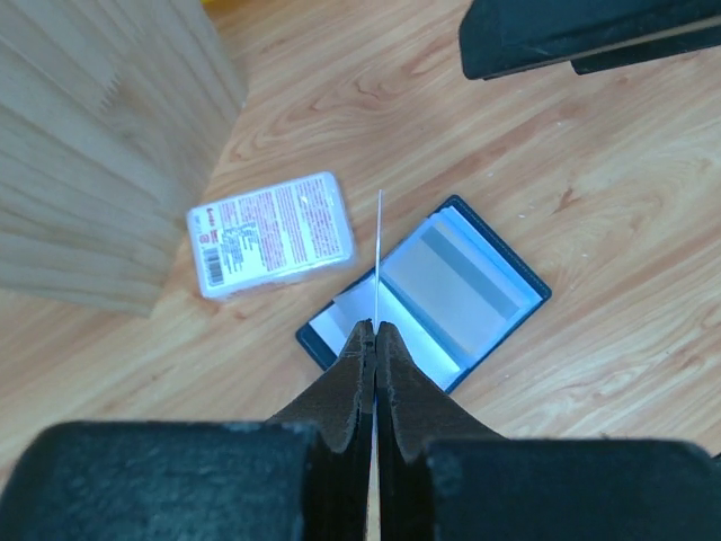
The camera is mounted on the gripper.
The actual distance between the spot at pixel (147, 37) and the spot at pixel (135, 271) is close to 14.7 cm.
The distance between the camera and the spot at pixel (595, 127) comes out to 37.0 cm.
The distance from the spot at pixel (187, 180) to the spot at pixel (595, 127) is 31.1 cm.
